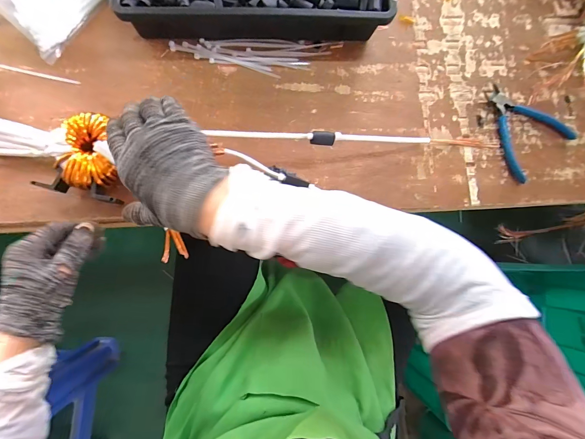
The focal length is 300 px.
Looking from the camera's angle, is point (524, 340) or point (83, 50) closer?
point (524, 340)

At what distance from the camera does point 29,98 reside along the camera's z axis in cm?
39.2

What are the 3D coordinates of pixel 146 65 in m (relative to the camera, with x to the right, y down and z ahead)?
(-0.212, -0.223, 0.424)

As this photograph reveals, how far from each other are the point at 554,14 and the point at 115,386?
148.1 cm

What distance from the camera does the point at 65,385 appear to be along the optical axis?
79.1 centimetres

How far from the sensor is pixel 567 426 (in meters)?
0.187

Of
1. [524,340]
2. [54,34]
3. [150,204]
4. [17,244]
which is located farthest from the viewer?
[54,34]

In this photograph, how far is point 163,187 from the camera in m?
0.243

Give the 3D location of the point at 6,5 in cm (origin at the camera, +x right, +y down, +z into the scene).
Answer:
(-38.3, -28.7, 38.0)

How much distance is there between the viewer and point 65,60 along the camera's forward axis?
406 mm

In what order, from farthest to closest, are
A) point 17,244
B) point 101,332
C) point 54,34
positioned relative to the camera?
point 101,332, point 54,34, point 17,244

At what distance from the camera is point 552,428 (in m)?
0.185

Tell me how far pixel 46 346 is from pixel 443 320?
0.383 meters

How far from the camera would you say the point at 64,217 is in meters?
0.382

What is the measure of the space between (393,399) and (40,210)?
605mm

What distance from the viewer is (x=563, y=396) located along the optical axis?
19.5 cm

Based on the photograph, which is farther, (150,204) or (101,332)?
(101,332)

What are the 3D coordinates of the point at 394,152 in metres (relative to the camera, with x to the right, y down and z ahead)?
(0.150, -0.100, 0.454)

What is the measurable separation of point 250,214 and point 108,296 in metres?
1.073

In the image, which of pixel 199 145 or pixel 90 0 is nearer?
pixel 199 145

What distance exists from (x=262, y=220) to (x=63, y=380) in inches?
36.22

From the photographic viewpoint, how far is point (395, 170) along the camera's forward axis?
1.475 ft

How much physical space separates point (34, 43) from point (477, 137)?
647 millimetres
